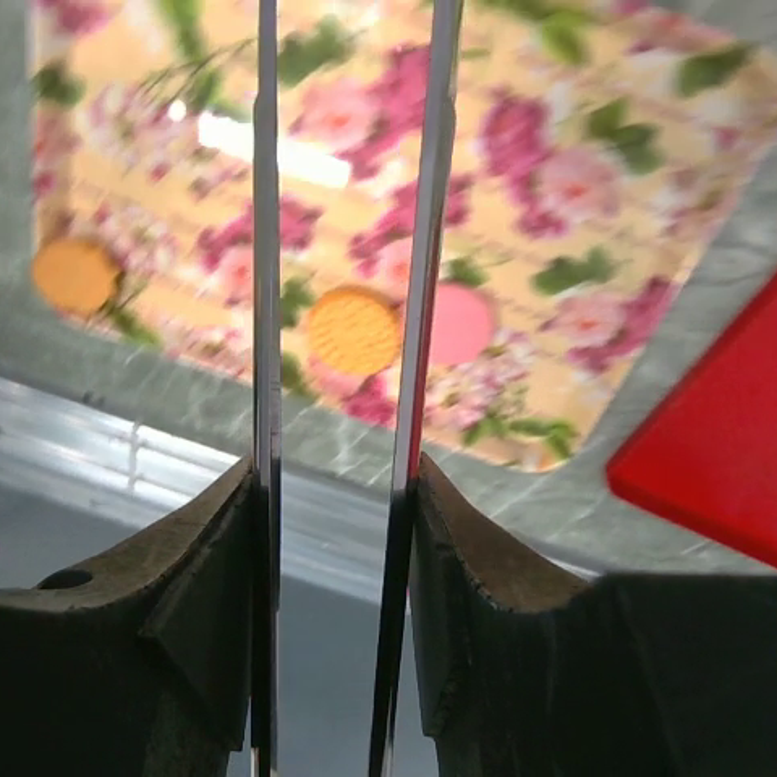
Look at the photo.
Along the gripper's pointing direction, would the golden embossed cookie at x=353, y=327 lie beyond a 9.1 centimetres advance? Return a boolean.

True

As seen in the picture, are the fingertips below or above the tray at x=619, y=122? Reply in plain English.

In the picture, the fingertips are below the tray at x=619, y=122.

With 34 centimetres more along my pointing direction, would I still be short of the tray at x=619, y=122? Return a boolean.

False

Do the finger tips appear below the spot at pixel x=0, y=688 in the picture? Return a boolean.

False.

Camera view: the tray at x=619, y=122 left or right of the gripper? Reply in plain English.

Pretty sure it's right.

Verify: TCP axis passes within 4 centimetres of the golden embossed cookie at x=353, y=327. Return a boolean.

False

